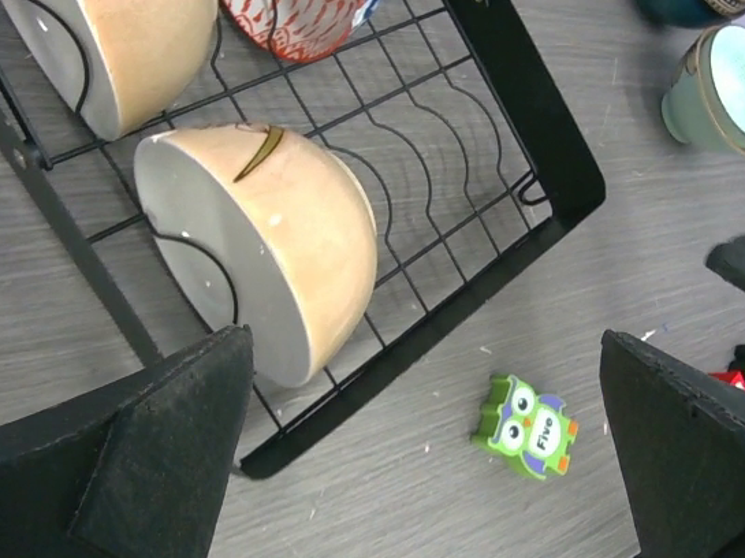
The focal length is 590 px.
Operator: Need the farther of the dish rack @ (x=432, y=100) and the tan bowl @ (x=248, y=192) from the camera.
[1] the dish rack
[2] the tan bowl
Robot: 1
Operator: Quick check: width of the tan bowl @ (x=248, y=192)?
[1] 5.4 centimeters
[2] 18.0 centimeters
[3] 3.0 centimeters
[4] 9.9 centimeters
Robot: 4
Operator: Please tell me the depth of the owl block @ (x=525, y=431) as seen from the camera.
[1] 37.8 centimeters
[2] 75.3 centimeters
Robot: 1
